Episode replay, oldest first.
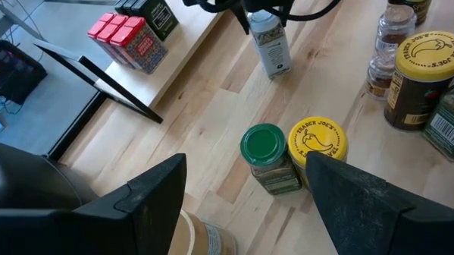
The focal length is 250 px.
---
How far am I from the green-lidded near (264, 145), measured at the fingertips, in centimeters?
13 centimetres

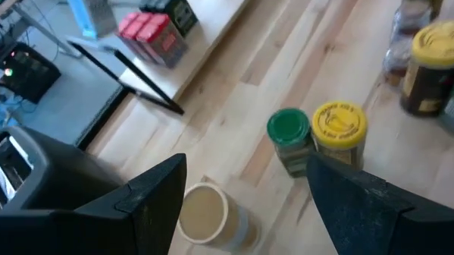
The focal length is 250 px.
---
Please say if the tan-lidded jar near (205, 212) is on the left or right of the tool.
left

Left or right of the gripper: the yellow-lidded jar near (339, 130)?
right

